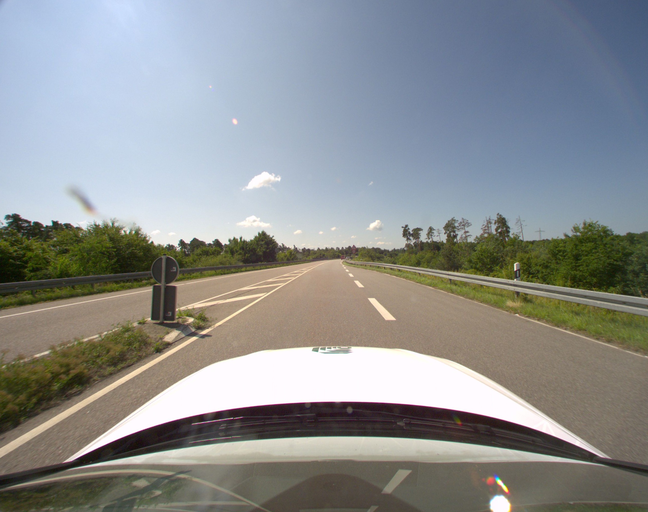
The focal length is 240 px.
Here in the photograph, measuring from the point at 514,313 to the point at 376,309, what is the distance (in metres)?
3.50

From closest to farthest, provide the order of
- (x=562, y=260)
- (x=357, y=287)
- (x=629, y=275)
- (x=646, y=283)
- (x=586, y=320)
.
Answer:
(x=586, y=320) < (x=357, y=287) < (x=646, y=283) < (x=629, y=275) < (x=562, y=260)

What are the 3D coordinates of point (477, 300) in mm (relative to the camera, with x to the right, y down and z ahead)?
(4913, 1488, 7996)

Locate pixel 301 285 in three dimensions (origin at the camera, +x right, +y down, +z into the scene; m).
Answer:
(-1.44, 1.59, 12.79)

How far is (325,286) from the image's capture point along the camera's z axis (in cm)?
1212

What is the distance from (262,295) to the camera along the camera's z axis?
9488mm

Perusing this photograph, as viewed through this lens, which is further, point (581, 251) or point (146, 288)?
point (581, 251)

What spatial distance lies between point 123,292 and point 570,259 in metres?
35.7

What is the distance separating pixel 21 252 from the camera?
13.0m

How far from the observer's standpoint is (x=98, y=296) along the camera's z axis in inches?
374

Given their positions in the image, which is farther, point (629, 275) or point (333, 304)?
point (629, 275)

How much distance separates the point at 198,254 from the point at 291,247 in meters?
27.7

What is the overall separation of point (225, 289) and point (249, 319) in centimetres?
625

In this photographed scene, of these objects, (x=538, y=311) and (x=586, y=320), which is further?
(x=538, y=311)

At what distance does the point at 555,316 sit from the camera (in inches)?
211

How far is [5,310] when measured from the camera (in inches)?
277

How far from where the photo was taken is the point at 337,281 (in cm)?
1461

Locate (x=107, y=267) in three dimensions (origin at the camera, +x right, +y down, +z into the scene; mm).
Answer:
(-12677, 745, 13902)

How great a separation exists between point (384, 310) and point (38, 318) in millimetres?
9000

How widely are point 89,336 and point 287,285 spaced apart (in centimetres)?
830

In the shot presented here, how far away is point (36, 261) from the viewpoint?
40.5 ft

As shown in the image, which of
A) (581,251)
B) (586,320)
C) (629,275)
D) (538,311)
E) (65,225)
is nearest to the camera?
(586,320)

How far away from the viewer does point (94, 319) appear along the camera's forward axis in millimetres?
6028
